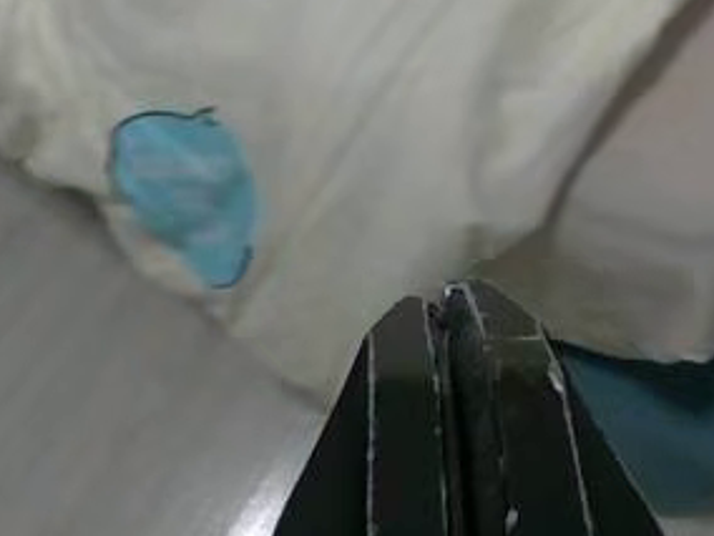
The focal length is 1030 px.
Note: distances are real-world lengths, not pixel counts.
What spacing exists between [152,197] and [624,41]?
0.758 feet

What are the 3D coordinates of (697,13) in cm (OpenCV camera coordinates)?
(15.0, -11.2, 45.0)

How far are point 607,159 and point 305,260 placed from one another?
0.462 ft

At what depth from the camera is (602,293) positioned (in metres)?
0.471

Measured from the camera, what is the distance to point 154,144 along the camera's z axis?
1.595ft

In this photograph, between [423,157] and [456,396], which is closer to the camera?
[456,396]

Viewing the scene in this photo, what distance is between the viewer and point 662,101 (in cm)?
44.4

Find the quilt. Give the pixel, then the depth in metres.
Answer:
(315, 69), 0.436 metres

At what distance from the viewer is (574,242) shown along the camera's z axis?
0.455 meters

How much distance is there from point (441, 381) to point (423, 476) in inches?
0.53

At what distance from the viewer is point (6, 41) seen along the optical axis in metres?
0.508

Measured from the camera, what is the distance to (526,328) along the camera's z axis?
0.300ft

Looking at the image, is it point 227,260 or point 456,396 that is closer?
point 456,396

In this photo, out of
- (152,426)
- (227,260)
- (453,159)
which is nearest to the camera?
(453,159)

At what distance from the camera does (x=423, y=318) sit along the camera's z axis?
10.0 cm

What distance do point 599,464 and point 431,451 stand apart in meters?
0.013

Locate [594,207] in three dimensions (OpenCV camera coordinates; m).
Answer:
(0.103, -0.026, 0.445)

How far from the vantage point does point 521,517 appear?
0.238 feet
